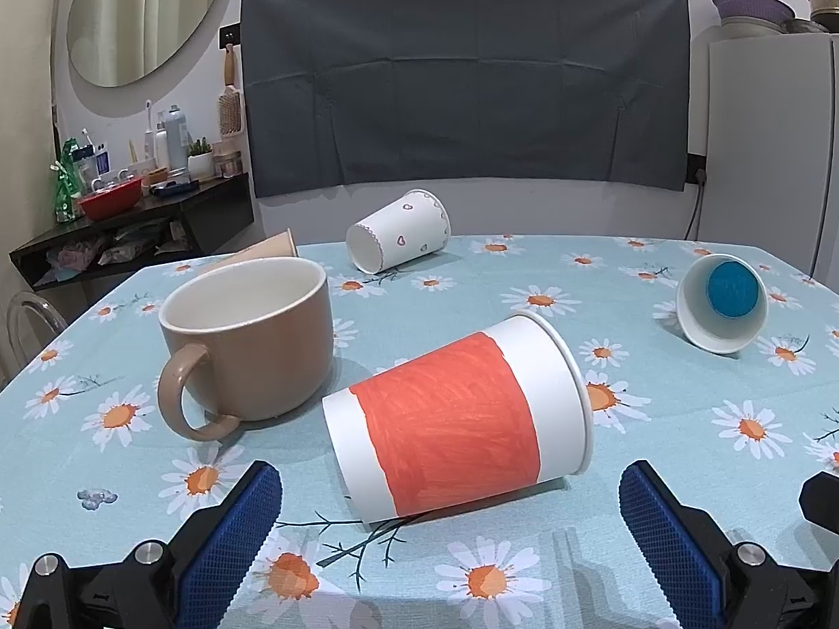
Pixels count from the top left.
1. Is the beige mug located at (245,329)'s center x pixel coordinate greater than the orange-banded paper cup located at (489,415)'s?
no
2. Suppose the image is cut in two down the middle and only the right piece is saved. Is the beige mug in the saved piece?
no
